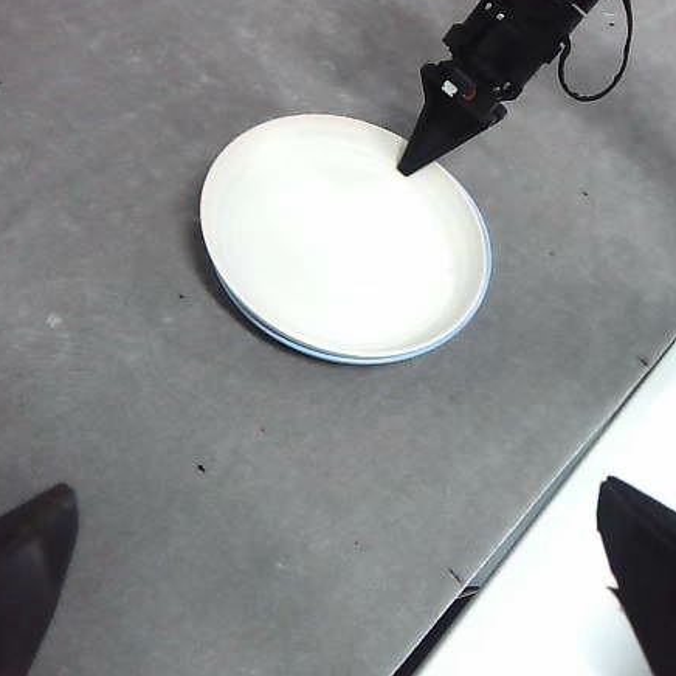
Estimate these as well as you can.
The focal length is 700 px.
(1) Wider than 42 cm? I mean the white plate.
Solution: No
